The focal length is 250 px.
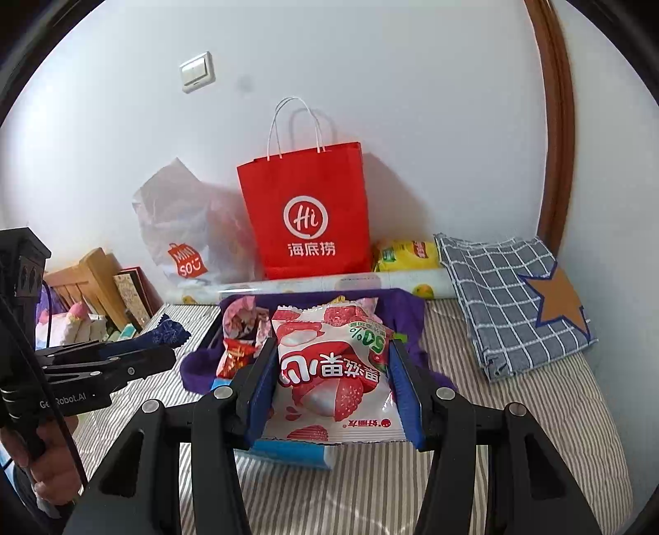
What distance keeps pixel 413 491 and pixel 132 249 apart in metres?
0.991

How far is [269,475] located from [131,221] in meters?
0.818

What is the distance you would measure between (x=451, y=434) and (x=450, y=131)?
53.7 cm

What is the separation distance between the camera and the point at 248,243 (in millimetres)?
547

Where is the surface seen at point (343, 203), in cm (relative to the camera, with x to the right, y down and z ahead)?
(1.5, -13.3, 42.3)

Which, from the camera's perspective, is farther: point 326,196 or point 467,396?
point 326,196

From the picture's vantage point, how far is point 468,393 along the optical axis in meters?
0.279

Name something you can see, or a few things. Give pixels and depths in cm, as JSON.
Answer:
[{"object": "folded checked cloth", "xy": [515, 300], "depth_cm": 36.2}]

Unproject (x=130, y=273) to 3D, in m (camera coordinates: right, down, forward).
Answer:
(-0.734, -0.026, 0.698)

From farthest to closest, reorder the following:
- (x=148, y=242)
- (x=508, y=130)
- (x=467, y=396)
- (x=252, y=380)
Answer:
(x=148, y=242)
(x=508, y=130)
(x=467, y=396)
(x=252, y=380)

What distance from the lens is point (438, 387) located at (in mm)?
79

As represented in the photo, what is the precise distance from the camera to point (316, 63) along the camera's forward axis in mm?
361

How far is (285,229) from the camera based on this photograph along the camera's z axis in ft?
1.549

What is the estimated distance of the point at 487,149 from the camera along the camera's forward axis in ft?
1.370

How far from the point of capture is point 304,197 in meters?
0.428

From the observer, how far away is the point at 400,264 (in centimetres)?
49.3

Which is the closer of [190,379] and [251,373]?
[251,373]

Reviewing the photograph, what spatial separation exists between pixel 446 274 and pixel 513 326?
0.165 m
